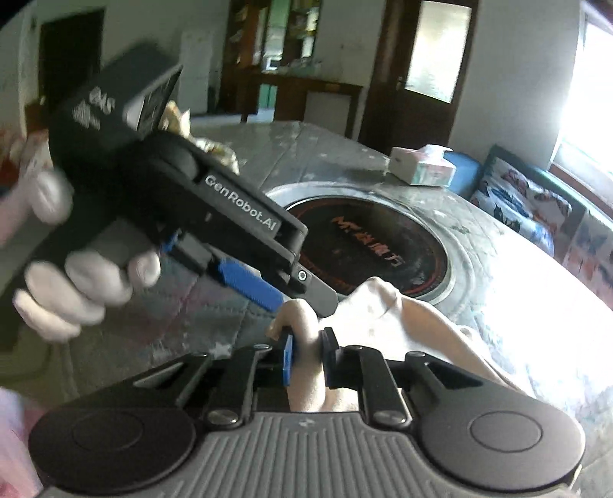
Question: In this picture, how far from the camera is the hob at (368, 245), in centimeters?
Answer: 34.1 cm

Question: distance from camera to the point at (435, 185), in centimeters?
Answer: 54.3 cm

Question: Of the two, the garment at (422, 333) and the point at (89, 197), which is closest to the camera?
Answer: the point at (89, 197)

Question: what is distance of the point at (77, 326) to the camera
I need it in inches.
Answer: 4.7 in

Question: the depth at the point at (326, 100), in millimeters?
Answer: 2385 mm

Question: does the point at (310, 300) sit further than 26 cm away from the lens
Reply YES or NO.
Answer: NO

